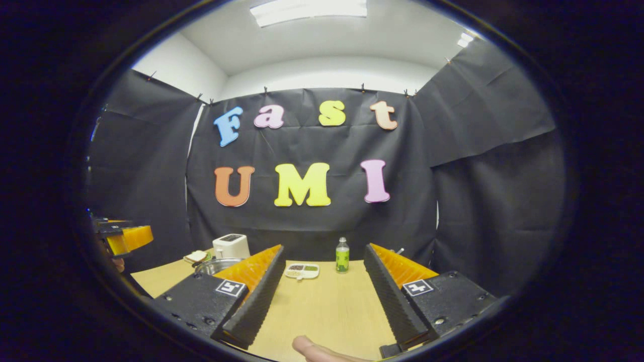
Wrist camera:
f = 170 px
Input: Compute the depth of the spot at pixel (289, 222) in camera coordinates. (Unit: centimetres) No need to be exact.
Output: 97 cm
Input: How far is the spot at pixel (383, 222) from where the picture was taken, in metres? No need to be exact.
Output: 0.96 m
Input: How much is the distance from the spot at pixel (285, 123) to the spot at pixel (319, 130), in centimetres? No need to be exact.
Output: 27 cm
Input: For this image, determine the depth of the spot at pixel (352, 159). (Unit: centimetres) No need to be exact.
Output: 105 cm
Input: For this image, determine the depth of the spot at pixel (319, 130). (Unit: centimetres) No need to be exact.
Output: 110 cm
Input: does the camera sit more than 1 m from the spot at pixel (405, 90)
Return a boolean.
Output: true
